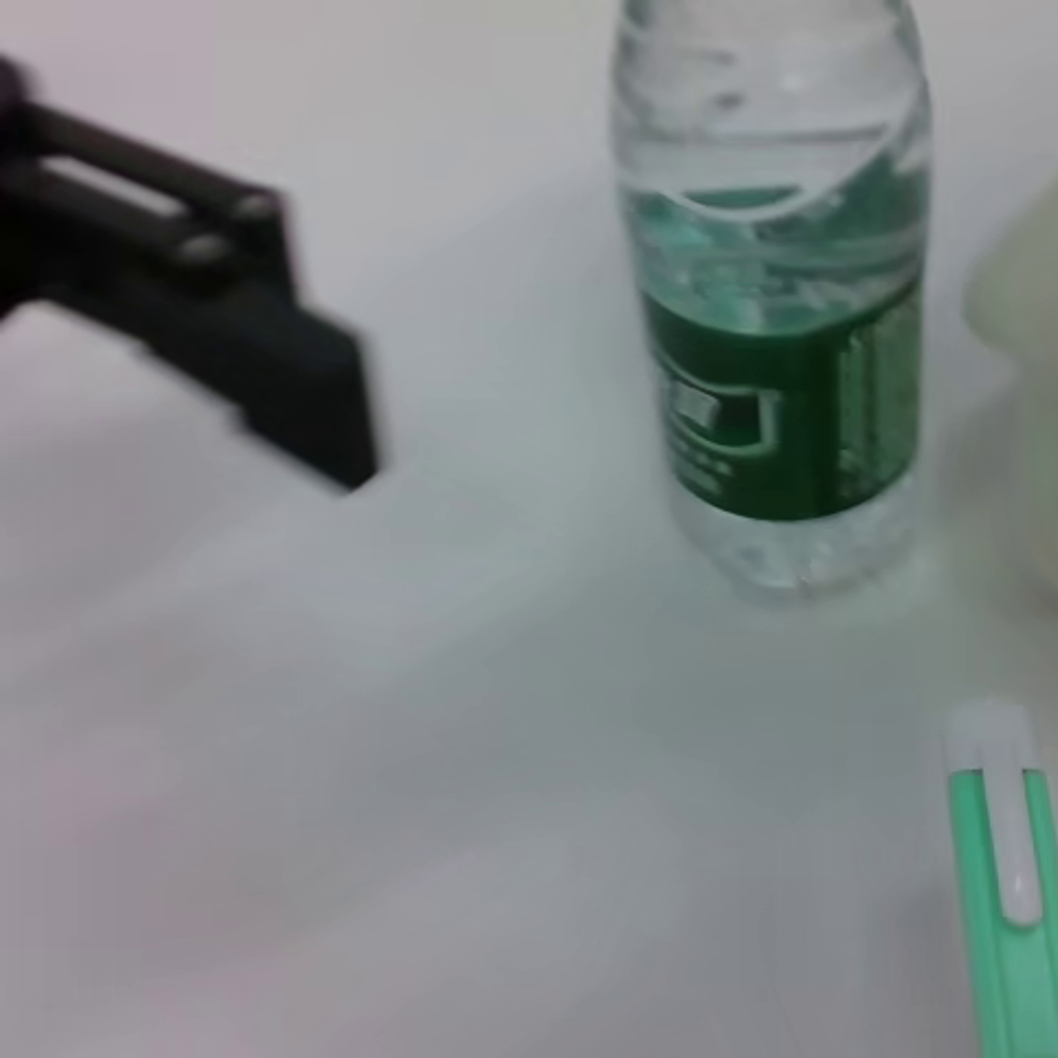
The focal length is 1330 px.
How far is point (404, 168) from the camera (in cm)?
43.6
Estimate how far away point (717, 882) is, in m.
0.266
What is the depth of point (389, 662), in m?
0.308
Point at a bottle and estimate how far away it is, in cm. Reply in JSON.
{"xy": [772, 120], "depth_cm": 22.5}
